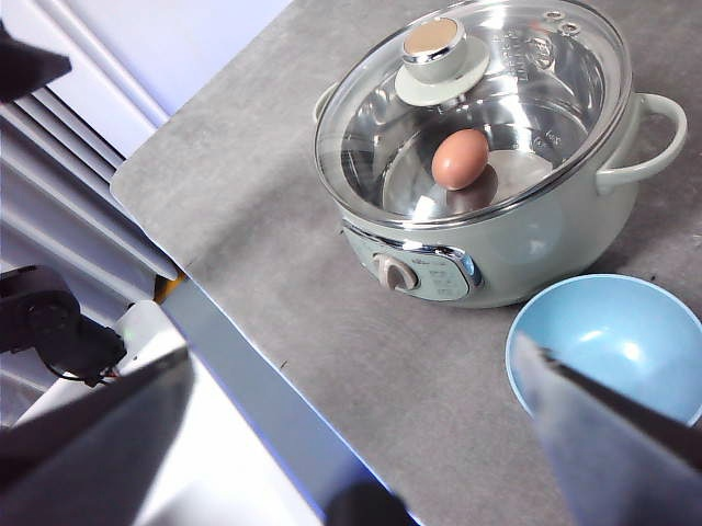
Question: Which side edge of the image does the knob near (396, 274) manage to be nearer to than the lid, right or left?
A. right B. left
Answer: B. left

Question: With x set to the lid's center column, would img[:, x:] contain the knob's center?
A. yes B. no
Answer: B. no

